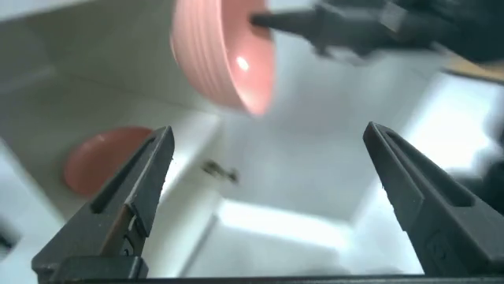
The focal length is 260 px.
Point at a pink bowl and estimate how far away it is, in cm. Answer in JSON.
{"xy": [219, 76], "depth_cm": 23.1}
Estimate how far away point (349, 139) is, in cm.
58.1
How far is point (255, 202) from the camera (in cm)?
79.8
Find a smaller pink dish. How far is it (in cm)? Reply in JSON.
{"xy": [98, 157], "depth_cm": 48.9}
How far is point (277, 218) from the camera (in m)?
0.880
